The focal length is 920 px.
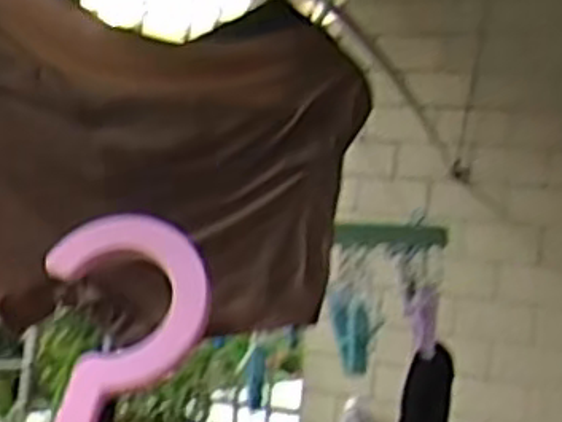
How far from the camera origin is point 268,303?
0.622 meters

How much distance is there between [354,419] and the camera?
2.329m

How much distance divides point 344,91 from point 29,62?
221 mm

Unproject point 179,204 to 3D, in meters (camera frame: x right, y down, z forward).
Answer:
(-0.068, -0.004, 0.607)

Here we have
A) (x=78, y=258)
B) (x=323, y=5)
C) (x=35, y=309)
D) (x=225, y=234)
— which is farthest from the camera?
(x=323, y=5)

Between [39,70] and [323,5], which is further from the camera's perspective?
[323,5]

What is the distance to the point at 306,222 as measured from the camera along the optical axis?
2.085 feet

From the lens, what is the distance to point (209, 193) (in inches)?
24.27

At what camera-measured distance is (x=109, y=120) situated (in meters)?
0.589

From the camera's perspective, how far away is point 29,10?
580mm

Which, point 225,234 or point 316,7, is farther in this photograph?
point 316,7

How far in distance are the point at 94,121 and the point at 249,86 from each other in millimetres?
109

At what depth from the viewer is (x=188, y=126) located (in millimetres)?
606

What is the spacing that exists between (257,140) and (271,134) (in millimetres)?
12

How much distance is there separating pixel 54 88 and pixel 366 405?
1.922m

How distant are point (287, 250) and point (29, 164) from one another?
0.183 meters

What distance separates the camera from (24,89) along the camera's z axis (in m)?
0.580

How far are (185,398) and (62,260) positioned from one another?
2.081 m

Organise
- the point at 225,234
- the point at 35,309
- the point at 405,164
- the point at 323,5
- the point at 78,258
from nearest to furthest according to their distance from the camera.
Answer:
1. the point at 78,258
2. the point at 35,309
3. the point at 225,234
4. the point at 323,5
5. the point at 405,164

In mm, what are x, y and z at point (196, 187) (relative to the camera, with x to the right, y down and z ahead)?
(-57, -16, 613)

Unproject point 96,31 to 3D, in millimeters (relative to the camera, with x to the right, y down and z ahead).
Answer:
(-120, -117, 587)

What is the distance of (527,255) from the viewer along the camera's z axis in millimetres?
2258

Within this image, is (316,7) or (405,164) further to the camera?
(405,164)
